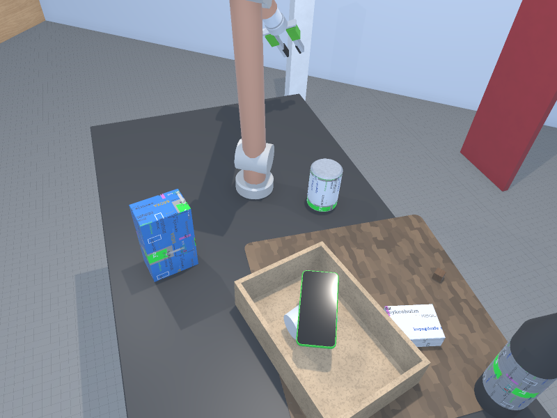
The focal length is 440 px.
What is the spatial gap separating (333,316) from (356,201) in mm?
395

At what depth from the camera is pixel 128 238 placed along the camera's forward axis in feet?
3.186

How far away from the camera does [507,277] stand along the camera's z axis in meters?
1.972

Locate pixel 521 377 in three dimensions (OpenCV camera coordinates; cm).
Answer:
(35.3, 24.5, 63.7)

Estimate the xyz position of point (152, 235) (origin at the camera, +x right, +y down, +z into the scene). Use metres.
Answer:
(-0.231, 0.049, 0.806)

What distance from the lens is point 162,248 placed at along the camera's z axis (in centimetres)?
84.1

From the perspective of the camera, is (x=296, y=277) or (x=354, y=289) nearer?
(x=354, y=289)

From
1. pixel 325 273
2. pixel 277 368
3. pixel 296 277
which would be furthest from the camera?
pixel 296 277

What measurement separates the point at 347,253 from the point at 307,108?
0.599 m

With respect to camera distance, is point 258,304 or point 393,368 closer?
point 393,368

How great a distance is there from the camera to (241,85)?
85.0 cm

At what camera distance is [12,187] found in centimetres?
225.9

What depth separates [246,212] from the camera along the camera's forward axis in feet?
3.431

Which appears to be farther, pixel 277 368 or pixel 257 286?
pixel 257 286

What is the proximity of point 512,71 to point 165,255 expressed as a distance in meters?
2.044

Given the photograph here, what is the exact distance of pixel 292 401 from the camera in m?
0.729

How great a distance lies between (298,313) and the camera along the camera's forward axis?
0.778 m

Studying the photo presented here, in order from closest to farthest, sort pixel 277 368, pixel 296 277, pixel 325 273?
1. pixel 277 368
2. pixel 325 273
3. pixel 296 277

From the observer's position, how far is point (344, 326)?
831mm

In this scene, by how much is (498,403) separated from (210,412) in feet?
1.513

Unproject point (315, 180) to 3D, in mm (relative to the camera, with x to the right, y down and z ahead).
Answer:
(83, -66, 997)

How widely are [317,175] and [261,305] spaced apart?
318 mm

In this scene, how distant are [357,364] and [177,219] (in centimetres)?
41.7
